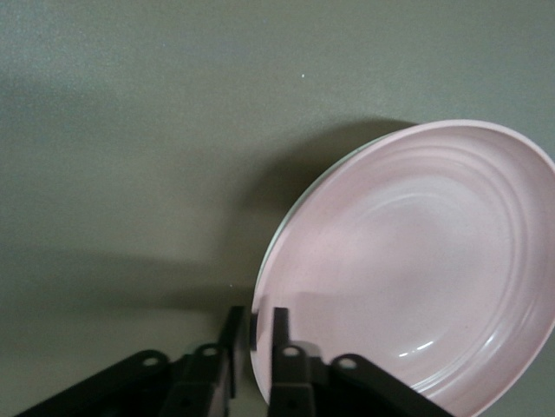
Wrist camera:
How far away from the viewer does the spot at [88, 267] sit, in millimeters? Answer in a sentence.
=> Measured from the camera, the spot at [88, 267] is 168 millimeters away.
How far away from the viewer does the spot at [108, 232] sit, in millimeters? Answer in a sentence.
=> Measured from the camera, the spot at [108, 232] is 166 millimeters away.
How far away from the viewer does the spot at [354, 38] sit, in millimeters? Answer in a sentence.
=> Measured from the camera, the spot at [354, 38] is 165 millimeters away.
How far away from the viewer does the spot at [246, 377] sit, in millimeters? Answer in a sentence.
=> Measured from the camera, the spot at [246, 377] is 194 millimeters away.
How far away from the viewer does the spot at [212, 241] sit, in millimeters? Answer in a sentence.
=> Measured from the camera, the spot at [212, 241] is 177 millimeters away.
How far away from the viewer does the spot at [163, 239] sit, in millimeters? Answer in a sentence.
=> Measured from the camera, the spot at [163, 239] is 172 millimeters away.
